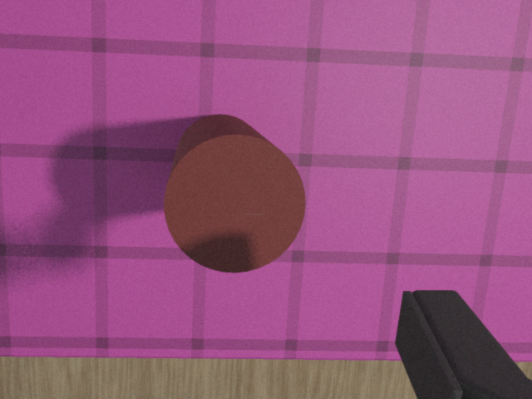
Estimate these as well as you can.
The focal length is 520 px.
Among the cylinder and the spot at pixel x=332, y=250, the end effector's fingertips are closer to the cylinder.
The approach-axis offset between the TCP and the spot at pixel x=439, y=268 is twelve centimetres.
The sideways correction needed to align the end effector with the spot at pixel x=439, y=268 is ten centimetres right.
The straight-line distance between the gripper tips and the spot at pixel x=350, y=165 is fourteen centimetres.
